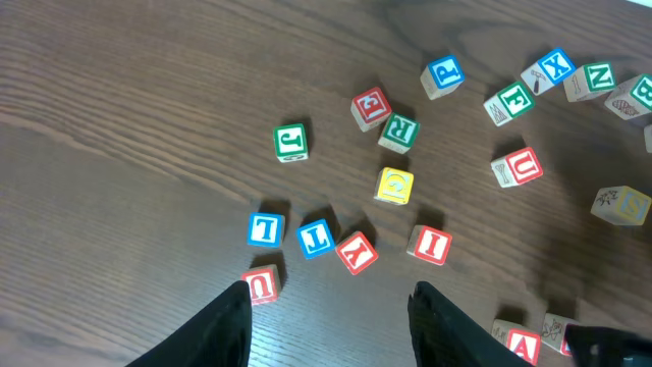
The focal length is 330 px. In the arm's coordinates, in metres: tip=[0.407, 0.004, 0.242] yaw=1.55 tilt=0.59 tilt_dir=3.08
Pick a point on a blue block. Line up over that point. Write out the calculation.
Blue block: pixel (313, 233)
Spot straight below the gripper: (320, 250)
Gap right in the image ≈ -0.007 m
Gap up in the image ≈ 0.015 m
Image right, in the arm's axes = (cos(yaw), sin(yaw)) = (cos(1.55), sin(1.55)) = (0.021, 1.000)
Image up, in the arm's axes = (-sin(yaw), cos(yaw)) = (-1.000, 0.021)
Move = gap right × image right + gap up × image up = -0.007 × (0.021, 1.000) + 0.015 × (-1.000, 0.021) = (-0.015, -0.007) m
Target = tip + move = (0.407, 0.004) + (-0.015, -0.007) = (0.392, -0.003) m
Distance to move = √((-0.015)² + (-0.007)²) = 0.017 m
Lined up to begin with (within 0.02 m)? 0.017 < 0.02, so yes
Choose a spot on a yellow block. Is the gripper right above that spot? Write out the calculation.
Yellow block: pixel (392, 187)
Spot straight below the gripper: (320, 250)
Gap right in the image ≈ 0.069 m
Gap up in the image ≈ 0.060 m
Image right, in the arm's axes = (cos(yaw), sin(yaw)) = (cos(1.55), sin(1.55)) = (0.021, 1.000)
Image up, in the arm's axes = (-sin(yaw), cos(yaw)) = (-1.000, 0.021)
Move = gap right × image right + gap up × image up = 0.069 × (0.021, 1.000) + 0.060 × (-1.000, 0.021) = (-0.059, 0.070) m
Target = tip + move = (0.407, 0.004) + (-0.059, 0.070) = (0.348, 0.074) m
Distance to move = √((-0.059)² + 0.070²) = 0.092 m
Lined up (within 0.02 m)? 0.092 ≥ 0.02, so no
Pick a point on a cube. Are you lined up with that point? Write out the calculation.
Cube: pixel (517, 168)
Spot straight below the gripper: (320, 250)
Gap right in the image ≈ 0.191 m
Gap up in the image ≈ 0.081 m
Image right, in the arm's axes = (cos(yaw), sin(yaw)) = (cos(1.55), sin(1.55)) = (0.021, 1.000)
Image up, in the arm's axes = (-sin(yaw), cos(yaw)) = (-1.000, 0.021)
Move = gap right × image right + gap up × image up = 0.191 × (0.021, 1.000) + 0.081 × (-1.000, 0.021) = (-0.077, 0.193) m
Target = tip + move = (0.407, 0.004) + (-0.077, 0.193) = (0.330, 0.197) m
Distance to move = √((-0.077)² + 0.193²) = 0.208 m
Lined up (within 0.02 m)? 0.208 ≥ 0.02, so no
